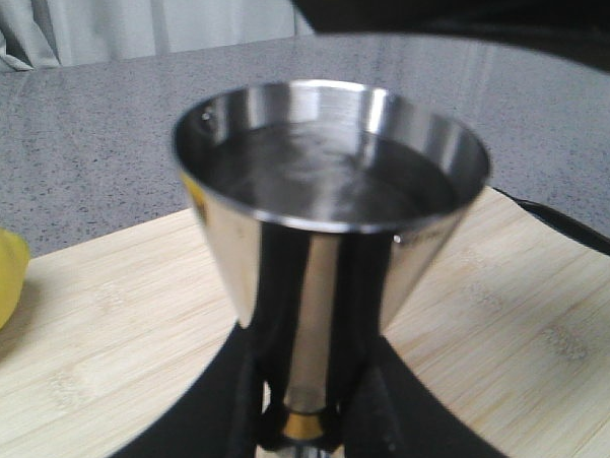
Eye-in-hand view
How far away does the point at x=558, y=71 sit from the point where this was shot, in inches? 23.5 in
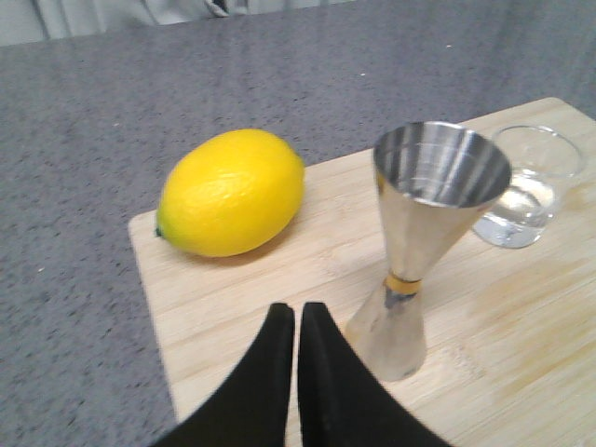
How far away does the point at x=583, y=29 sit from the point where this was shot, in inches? 22.9 in
